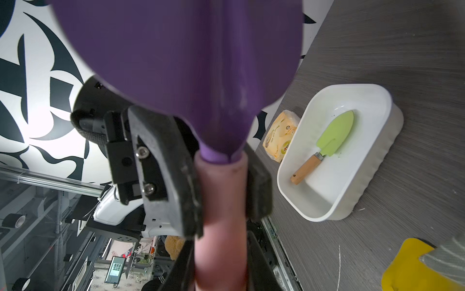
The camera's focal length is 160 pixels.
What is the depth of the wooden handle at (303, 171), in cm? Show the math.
True size ≈ 7.7 cm
Edges: (293, 182), (317, 157)
Apparent size = √((317 − 293)² + (182 − 157)²) = 35 px
Depth = focal length × true size / apparent size = 160 × 7.7 / 35 = 35.2 cm
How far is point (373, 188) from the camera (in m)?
0.28
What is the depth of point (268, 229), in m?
0.48
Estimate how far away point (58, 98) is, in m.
0.53
